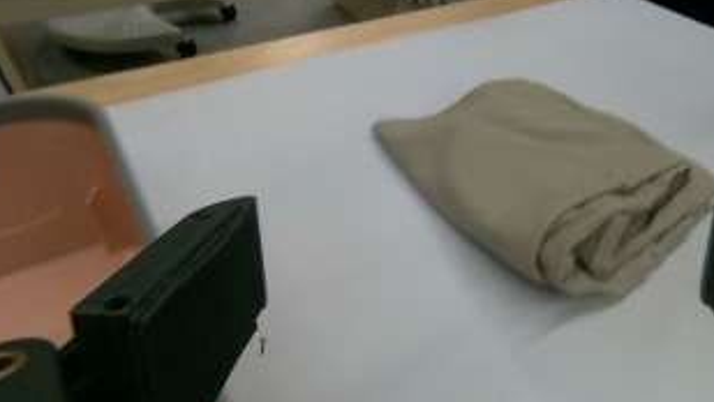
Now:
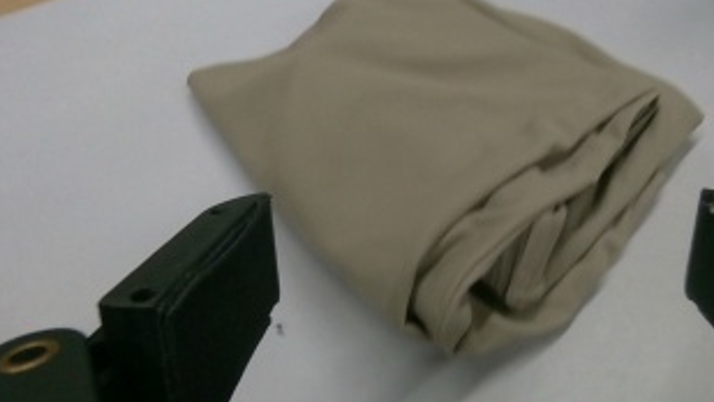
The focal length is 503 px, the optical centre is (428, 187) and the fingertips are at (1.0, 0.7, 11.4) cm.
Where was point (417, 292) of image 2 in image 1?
[542, 247]
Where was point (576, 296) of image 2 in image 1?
[631, 279]
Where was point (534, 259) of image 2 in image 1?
[610, 241]
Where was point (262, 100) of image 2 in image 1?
[432, 141]
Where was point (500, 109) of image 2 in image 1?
[586, 163]
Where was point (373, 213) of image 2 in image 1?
[512, 207]
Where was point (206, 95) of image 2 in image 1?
[388, 137]
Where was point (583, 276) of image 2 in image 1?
[636, 267]
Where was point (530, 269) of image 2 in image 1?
[606, 246]
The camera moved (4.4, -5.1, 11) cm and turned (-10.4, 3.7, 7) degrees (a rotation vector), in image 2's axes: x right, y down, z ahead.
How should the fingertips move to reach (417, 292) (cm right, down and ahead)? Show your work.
Match in image 1: (542, 247)
Lens distortion: small
With the camera's turn undone = (542, 247) rotated by (10.4, -3.7, -7) degrees = (509, 143)
Parallax in y = 143 - 292 = -149 px
Pixels from centre = 143 - 187 = -44 px
Depth = (focal length * move down - pixels from centre * move ahead) / parallax = (503 * (-5.1) - (-44) * 11) / (-149) = (-2565.3 - (-484)) / (-149) = -2081.3 / (-149) = 14.0 cm
Right of the camera = (x - centre x) * depth / focal length = (417 - 428) * 14.0 / 503 = -0.3 cm
Down from the camera = (y - centre y) * depth / focal length = (292 - 187) * 14.0 / 503 = 2.9 cm
Offset = (right, down, depth) - fingertips = (-0.3, 2.9, 14.0) - (1.0, 0.7, 11.4) = (-1.3, 2.2, 2.6) cm
Between the fingers? no
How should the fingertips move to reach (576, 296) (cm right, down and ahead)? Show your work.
Match in image 1: (631, 279)
Lens distortion: small
With the camera's turn undone = (631, 279) rotated by (10.4, -3.7, -7) degrees = (596, 163)
Parallax in y = 163 - 296 = -133 px
Pixels from centre = 163 - 187 = -24 px
Depth = (focal length * move down - pixels from centre * move ahead) / parallax = (503 * (-5.1) - (-24) * 11) / (-133) = (-2565.3 - (-264)) / (-133) = -2301.3 / (-133) = 17.3 cm
Right of the camera = (x - centre x) * depth / focal length = (576 - 428) * 17.3 / 503 = 5.1 cm
Down from the camera = (y - centre y) * depth / focal length = (296 - 187) * 17.3 / 503 = 3.7 cm
Offset = (right, down, depth) - fingertips = (5.1, 3.7, 17.3) - (1.0, 0.7, 11.4) = (4.1, 3.0, 5.9) cm
Between the fingers? no
